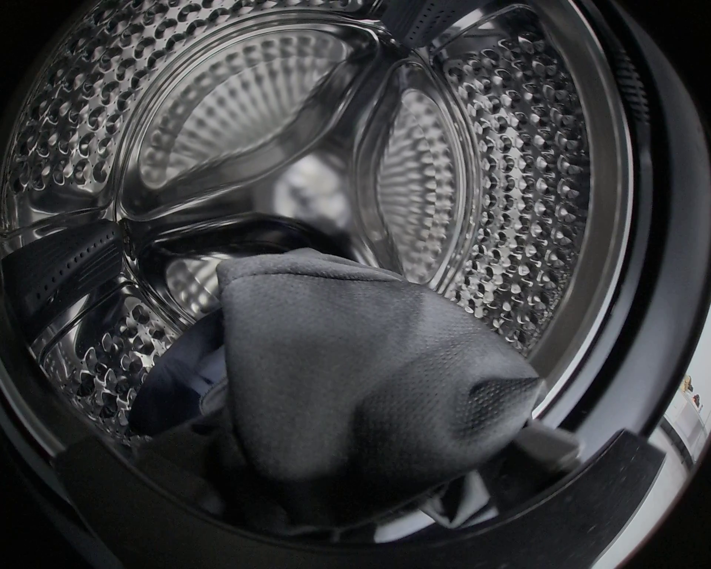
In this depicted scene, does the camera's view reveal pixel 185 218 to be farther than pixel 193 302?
No

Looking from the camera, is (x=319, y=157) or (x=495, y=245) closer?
(x=319, y=157)

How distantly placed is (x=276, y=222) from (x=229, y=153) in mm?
87

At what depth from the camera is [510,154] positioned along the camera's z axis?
174mm

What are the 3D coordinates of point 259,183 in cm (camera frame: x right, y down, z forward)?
(-9.2, -9.9, 16.4)

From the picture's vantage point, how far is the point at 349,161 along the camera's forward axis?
6.76 inches

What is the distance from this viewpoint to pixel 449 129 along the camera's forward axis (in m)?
0.23

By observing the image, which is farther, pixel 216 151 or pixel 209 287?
pixel 209 287

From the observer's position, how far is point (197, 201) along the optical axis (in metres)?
0.15

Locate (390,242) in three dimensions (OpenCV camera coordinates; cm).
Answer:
(4.6, -5.2, 23.5)

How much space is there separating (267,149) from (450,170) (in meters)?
0.28

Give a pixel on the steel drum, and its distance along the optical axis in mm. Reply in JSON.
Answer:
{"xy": [245, 119], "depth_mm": 140}

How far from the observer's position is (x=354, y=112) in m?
0.16

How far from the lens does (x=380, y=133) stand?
0.575 feet

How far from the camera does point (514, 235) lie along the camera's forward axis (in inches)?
8.06

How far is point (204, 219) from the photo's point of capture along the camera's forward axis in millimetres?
166

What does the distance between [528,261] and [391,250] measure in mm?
181

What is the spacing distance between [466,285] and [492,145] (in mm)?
209
